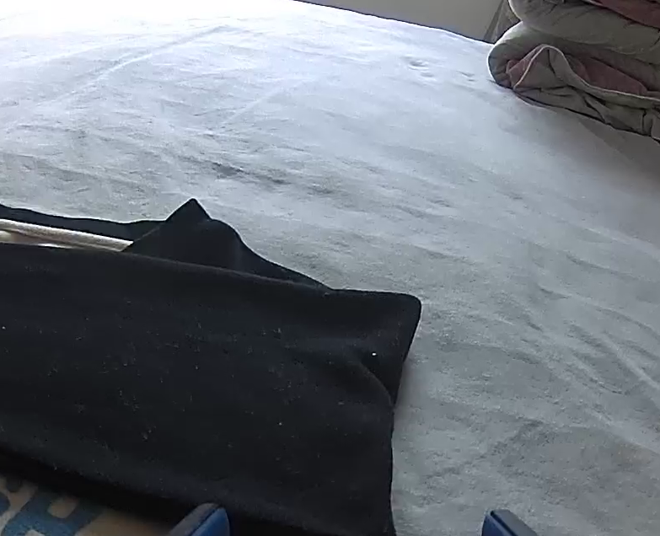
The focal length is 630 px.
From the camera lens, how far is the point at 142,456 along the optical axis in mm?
188

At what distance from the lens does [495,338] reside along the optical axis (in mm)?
298

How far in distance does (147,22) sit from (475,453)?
0.888 metres

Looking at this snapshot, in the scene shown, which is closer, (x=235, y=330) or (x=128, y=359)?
(x=128, y=359)

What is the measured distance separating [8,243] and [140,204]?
0.096 meters

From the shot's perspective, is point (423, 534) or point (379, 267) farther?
point (379, 267)

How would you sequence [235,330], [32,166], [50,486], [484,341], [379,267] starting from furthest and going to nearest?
[32,166], [379,267], [484,341], [235,330], [50,486]

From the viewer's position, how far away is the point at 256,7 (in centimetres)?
118.0

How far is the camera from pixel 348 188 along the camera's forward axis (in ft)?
1.394

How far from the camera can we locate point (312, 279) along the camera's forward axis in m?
0.306

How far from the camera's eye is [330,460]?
0.664 ft

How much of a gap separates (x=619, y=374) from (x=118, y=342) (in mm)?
237

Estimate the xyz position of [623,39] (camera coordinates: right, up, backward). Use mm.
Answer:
(417, 349, -805)

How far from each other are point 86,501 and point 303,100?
492mm

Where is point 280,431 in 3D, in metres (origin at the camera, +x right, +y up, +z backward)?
(-0.017, -0.056, -0.211)

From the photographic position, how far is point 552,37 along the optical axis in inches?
33.49

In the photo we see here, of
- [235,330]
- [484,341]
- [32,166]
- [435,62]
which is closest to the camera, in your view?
[235,330]

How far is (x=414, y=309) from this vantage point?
28.0 centimetres

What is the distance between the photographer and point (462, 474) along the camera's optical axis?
0.217 m

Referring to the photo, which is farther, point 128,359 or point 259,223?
point 259,223

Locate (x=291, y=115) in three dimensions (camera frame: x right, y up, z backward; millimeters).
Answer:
(-35, 138, -555)

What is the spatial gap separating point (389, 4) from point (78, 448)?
240.7cm

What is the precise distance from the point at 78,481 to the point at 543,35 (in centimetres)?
88.9
